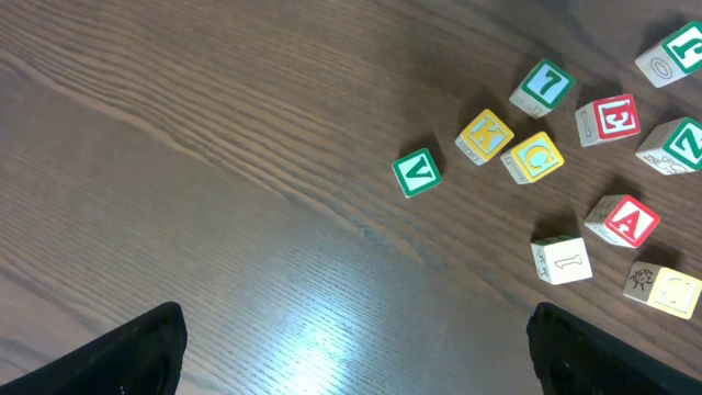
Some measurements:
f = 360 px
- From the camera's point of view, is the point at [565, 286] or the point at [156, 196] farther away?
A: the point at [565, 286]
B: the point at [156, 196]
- B: the point at [156, 196]
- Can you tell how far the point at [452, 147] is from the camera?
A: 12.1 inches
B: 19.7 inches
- A: 12.1 inches
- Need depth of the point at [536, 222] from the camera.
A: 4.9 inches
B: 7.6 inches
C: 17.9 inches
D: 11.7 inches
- D: 11.7 inches
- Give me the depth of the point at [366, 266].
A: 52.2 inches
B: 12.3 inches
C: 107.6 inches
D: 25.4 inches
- B: 12.3 inches
